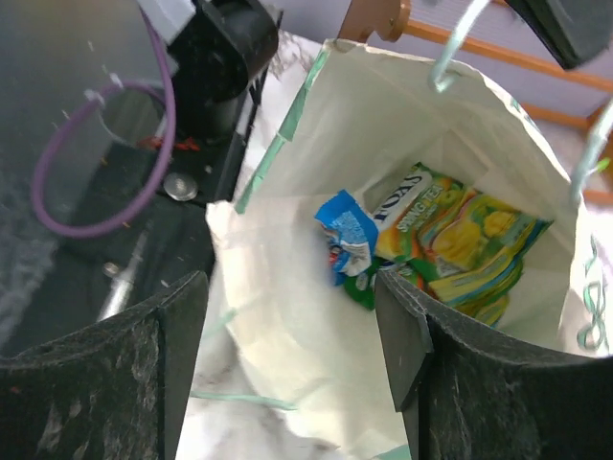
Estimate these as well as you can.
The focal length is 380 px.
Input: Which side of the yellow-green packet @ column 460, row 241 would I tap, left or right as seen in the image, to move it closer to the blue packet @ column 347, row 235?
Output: right
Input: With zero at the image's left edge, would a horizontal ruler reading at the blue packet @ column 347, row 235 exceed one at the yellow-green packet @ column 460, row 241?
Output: no
